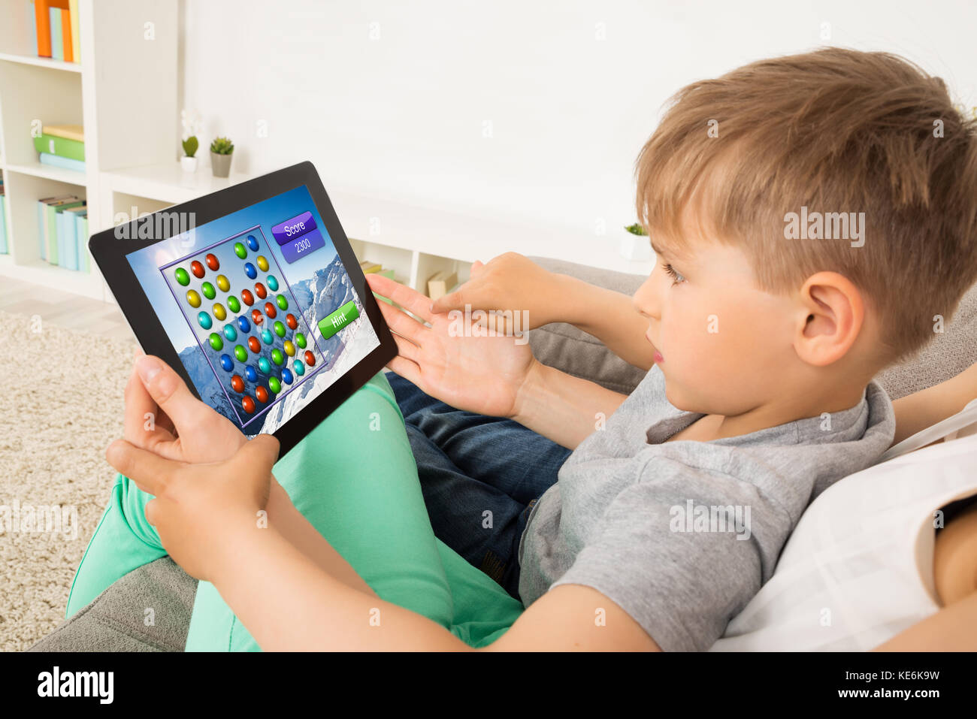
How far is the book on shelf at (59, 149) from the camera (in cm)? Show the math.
Edges: (33, 142), (84, 151)
Actual size ~ 17.3 cm
Apparent size = sqrt((84 - 33)**2 + (151 - 142)**2) = 52 px
Focal length ~ 730 px
Depth = focal length * actual size / apparent size = 730 * 17.3 / 52 = 242.9 cm
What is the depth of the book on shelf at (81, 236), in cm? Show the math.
Edges: (81, 210), (84, 271)
Actual size ~ 21.3 cm
Apparent size = sqrt((84 - 81)**2 + (271 - 210)**2) = 61 px
Depth = focal length * actual size / apparent size = 730 * 21.3 / 61 = 254.9 cm
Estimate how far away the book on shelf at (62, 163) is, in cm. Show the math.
Edges: (38, 157), (85, 167)
Actual size ~ 16.3 cm
Apparent size = sqrt((85 - 38)**2 + (167 - 157)**2) = 48 px
Depth = focal length * actual size / apparent size = 730 * 16.3 / 48 = 247.9 cm
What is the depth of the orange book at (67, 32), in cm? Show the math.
Edges: (65, 9), (69, 61)
Actual size ~ 16.8 cm
Apparent size = sqrt((69 - 65)**2 + (61 - 9)**2) = 52 px
Depth = focal length * actual size / apparent size = 730 * 16.8 / 52 = 235.8 cm
